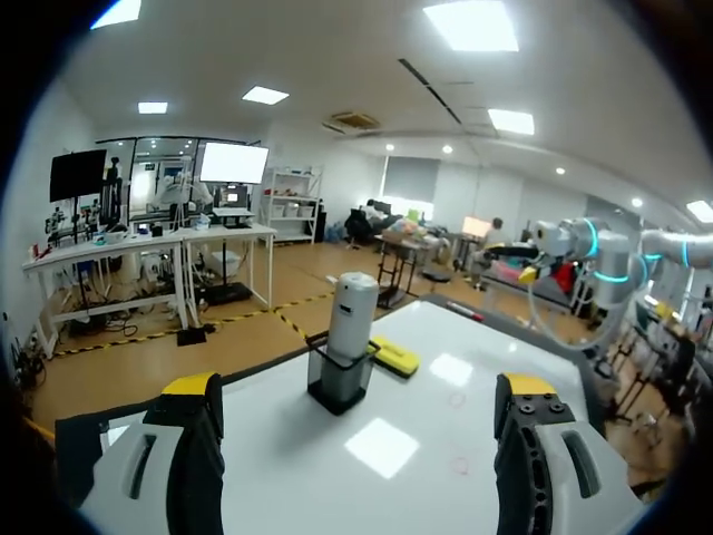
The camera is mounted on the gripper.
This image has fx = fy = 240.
I'd like the distance from the camera to the probe at 351,318. [centimeters] Answer in a sentence.

The probe at 351,318 has a depth from the camera of 26 centimetres.

How far away from the viewer does the eraser at 396,354 sit? [centimeters] Answer in a sentence.

By my estimate, the eraser at 396,354 is 42 centimetres from the camera.

How far away does the spot at 187,334 sit from the point where this was shot? [centimeters] Answer in a sentence.

The spot at 187,334 appears at a camera distance of 139 centimetres.

How far would I have to move to get from the eraser at 396,354 to the probe at 351,318 in a straight line? [centimeters] Answer in a sentence.

The straight-line distance between the eraser at 396,354 and the probe at 351,318 is 20 centimetres.

